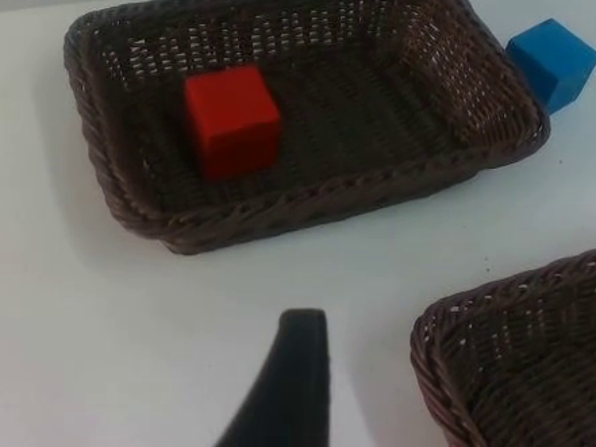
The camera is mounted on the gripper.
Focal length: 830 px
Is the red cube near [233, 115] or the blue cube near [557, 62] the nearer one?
the red cube

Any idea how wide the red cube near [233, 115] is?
5.7 centimeters

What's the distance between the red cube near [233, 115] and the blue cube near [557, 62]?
25.5 centimeters

